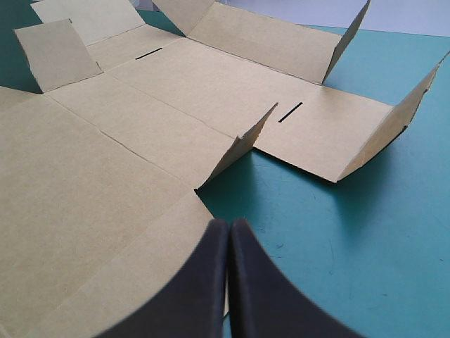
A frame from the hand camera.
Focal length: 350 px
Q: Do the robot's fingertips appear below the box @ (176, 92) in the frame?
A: Yes.
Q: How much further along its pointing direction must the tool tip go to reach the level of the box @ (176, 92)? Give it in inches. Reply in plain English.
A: 15.5 inches or so.
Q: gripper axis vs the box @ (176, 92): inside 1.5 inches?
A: no
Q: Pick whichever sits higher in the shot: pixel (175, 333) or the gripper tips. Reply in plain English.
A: The gripper tips are higher in the shot.
